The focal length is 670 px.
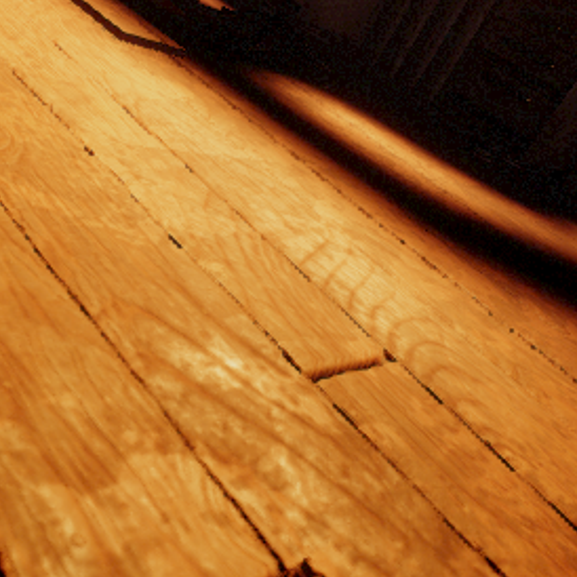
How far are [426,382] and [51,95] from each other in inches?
34.3

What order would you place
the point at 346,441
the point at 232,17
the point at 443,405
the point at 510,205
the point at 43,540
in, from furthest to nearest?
1. the point at 232,17
2. the point at 510,205
3. the point at 443,405
4. the point at 346,441
5. the point at 43,540

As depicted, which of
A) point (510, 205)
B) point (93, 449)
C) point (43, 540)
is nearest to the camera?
point (43, 540)

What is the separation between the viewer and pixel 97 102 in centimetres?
136

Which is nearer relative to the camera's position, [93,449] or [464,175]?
[93,449]

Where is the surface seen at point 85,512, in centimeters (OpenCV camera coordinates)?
(-17, 18, 56)

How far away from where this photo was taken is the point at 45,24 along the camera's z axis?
1629 mm

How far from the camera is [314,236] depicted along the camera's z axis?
1.34 meters

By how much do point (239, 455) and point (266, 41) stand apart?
246cm

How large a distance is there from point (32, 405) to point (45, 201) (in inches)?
15.8

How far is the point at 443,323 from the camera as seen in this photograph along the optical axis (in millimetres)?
1302

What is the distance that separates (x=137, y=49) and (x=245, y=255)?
41.4 inches

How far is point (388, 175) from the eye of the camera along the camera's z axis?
6.81 feet

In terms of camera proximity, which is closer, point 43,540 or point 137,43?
point 43,540

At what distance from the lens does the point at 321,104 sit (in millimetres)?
2507

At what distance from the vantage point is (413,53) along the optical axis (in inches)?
152

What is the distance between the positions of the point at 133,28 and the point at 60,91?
2.40ft

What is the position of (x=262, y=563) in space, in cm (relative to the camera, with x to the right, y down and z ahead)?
(-3, 24, 62)

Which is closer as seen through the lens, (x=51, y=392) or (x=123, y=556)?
(x=123, y=556)

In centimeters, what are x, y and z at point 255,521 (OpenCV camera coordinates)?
(-3, 22, 65)

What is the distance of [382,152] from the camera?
7.59 feet

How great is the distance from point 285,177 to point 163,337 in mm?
825

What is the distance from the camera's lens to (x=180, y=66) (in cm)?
194
